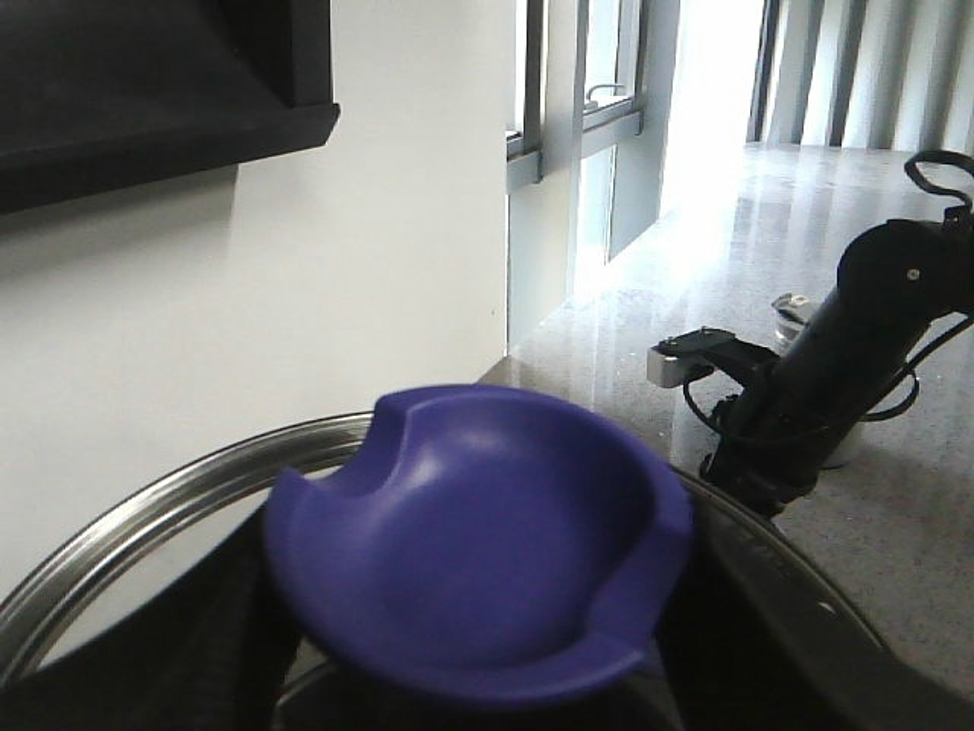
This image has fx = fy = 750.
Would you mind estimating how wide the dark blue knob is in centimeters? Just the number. 5.0
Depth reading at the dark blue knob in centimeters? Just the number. 10.5
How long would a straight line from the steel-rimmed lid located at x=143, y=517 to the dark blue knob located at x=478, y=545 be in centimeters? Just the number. 10.0
